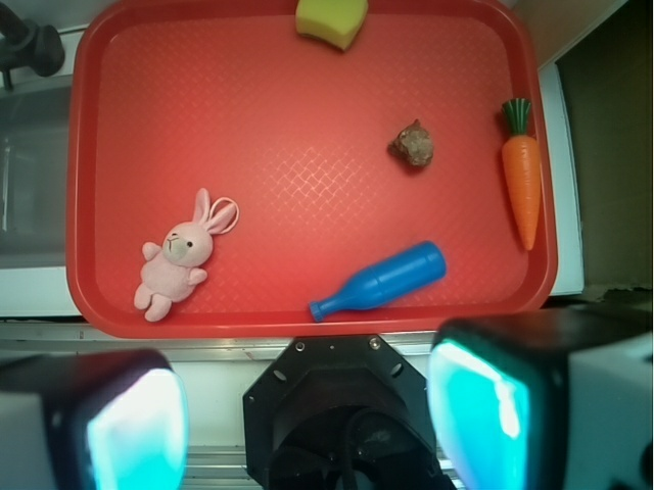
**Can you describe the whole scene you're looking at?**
I'm looking down at a red tray holding a pink plush bunny, a blue bottle, a toy carrot, a small brown lumpy object and a yellow-green sponge-like block. Part of a grey sink with a dark tap is visible on the left. Blurry gripper parts with a cyan glow show at the bottom corners.

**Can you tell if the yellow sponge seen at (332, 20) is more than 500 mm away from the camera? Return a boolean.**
False

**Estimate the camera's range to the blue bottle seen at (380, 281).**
249 mm

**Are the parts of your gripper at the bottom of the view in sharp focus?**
No, the gripper parts in the bottom corners look blurry, with bright cyan-white glare on them.

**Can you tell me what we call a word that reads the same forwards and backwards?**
A palindrome

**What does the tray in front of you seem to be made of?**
Textured plastic

